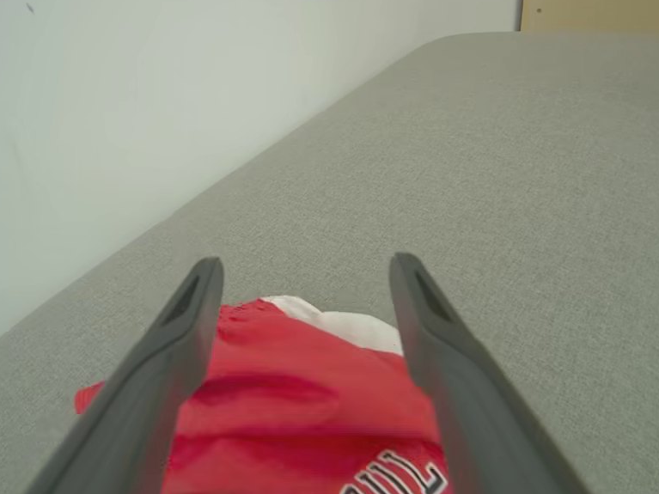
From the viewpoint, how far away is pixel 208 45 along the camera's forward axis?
47.8cm

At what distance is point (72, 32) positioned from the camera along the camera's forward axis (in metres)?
0.371

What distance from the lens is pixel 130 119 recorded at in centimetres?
44.2

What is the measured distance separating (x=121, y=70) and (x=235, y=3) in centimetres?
16.1

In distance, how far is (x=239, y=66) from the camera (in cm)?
51.7

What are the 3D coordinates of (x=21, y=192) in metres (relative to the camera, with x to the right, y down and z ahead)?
(-0.304, -0.055, 0.385)

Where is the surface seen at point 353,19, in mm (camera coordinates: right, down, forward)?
(35, -339, 634)

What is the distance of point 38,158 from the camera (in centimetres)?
38.8

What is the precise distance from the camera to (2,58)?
337 millimetres

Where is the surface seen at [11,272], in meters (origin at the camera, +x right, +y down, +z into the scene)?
(-0.319, 0.026, 0.389)

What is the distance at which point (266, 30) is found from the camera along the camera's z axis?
52.8cm

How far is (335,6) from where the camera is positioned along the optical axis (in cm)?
59.7

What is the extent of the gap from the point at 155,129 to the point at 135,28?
0.343ft

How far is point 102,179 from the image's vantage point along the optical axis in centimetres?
43.8
